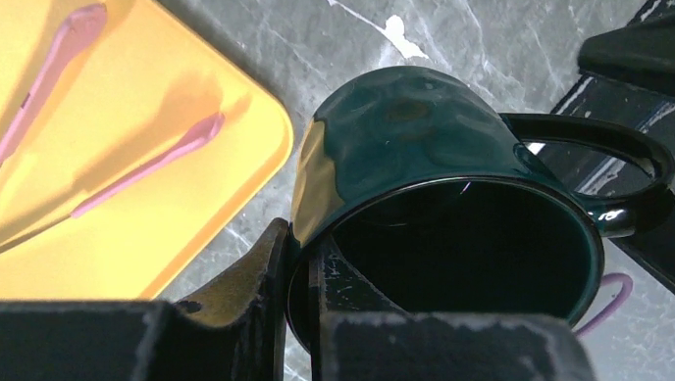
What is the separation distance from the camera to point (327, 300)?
0.262 ft

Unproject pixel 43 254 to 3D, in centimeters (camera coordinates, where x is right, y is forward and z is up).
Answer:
(-23.0, 32.1, -5.0)

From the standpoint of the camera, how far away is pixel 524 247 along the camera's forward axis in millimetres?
152

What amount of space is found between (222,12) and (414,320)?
250 mm

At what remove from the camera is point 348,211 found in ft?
0.336

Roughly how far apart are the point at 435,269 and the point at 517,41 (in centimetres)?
17.8

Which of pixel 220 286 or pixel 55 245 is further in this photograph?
pixel 55 245

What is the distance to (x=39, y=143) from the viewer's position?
273 millimetres

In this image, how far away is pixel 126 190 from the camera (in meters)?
0.298

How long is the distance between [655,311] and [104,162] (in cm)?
50.6

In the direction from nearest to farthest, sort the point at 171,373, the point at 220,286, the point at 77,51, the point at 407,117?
the point at 171,373 → the point at 220,286 → the point at 407,117 → the point at 77,51

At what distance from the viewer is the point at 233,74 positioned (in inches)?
10.28

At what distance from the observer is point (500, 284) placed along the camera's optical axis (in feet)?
0.508

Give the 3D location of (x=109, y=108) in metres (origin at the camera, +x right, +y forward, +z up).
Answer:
(-0.147, 0.264, 0.053)

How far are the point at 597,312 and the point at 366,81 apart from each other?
393 mm

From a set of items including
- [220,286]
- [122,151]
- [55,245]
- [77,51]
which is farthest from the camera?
[55,245]

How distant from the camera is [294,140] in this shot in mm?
292

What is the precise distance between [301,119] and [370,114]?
6.42 inches

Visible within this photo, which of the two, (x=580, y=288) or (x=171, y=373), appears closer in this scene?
(x=171, y=373)

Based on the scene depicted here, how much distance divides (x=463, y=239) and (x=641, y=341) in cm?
39.8

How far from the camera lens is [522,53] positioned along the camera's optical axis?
0.901 ft

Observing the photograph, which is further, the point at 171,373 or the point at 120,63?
the point at 120,63

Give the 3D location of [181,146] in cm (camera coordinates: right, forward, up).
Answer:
(-9.8, 26.2, 2.8)
